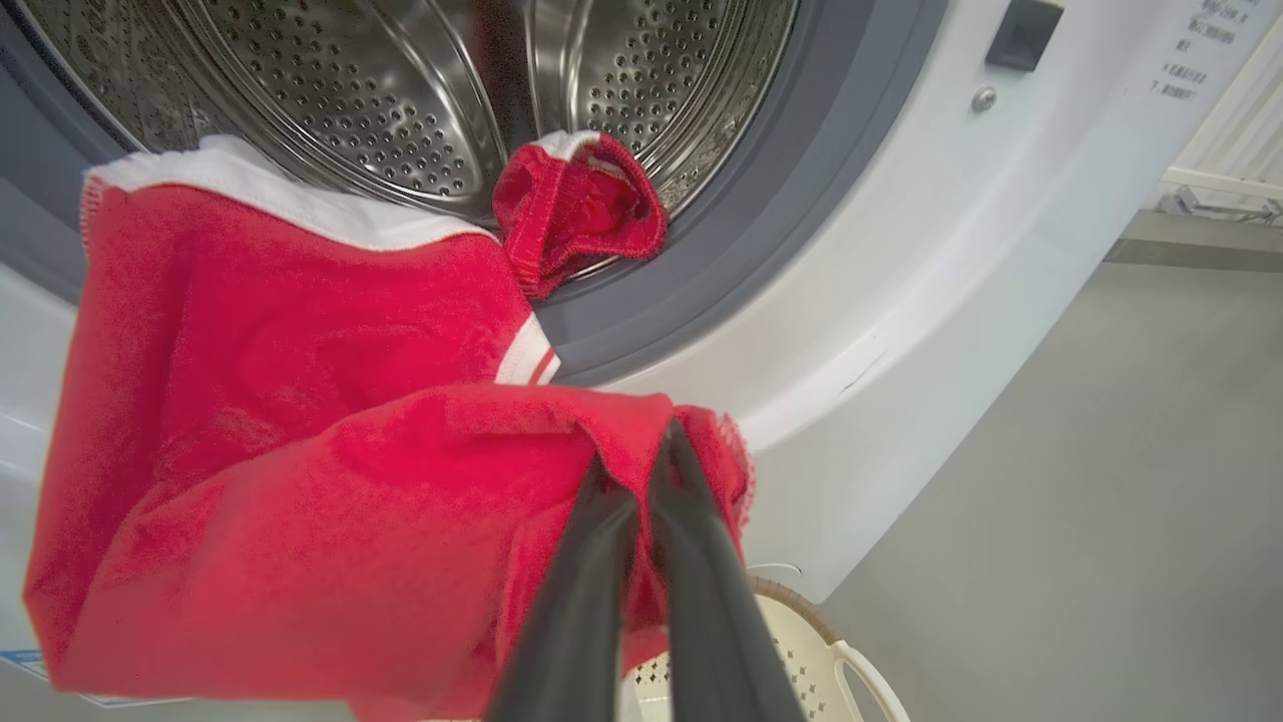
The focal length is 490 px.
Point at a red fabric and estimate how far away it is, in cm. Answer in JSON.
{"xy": [576, 207], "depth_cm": 24.1}
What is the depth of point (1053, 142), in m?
0.177
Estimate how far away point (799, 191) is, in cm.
18.2
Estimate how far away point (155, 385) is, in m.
0.158
